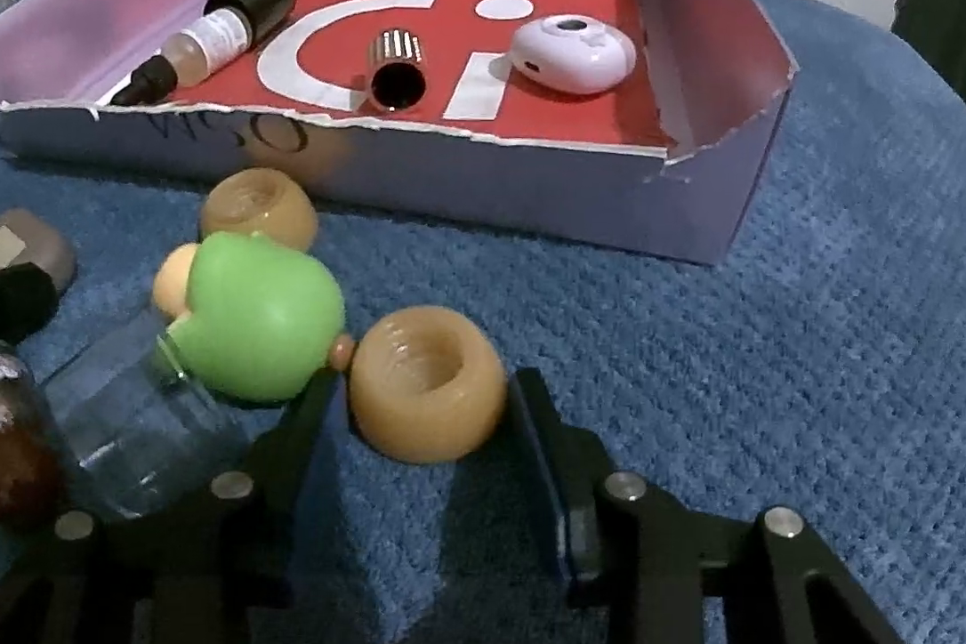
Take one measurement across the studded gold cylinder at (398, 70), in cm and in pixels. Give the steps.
True span ≈ 2.3 cm
Opposite edges: (366, 70), (425, 70)
Span in pixels = 425 − 366 = 59 px
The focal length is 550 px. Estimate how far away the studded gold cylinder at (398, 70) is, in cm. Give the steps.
Distance = focal length × true span ÷ span in pixels = 550 × 2.3 ÷ 59 = 21.4 cm
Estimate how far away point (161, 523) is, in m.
0.07
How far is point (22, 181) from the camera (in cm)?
20.3
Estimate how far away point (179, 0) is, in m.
0.32
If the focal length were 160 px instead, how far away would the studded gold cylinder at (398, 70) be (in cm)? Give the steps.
Distance = focal length × true span ÷ span in pixels = 160 × 2.3 ÷ 59 = 6.2 cm
